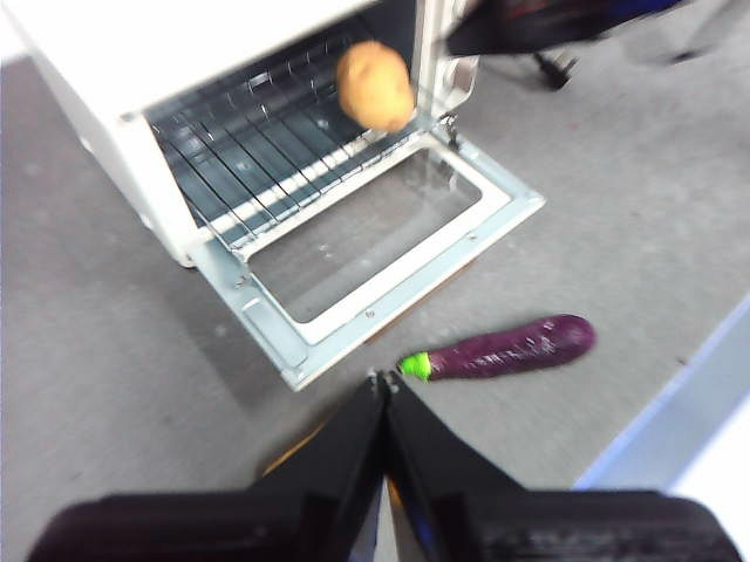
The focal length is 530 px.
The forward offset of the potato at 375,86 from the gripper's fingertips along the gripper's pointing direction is 40 cm.
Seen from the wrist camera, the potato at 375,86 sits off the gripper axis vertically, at 7 cm up.
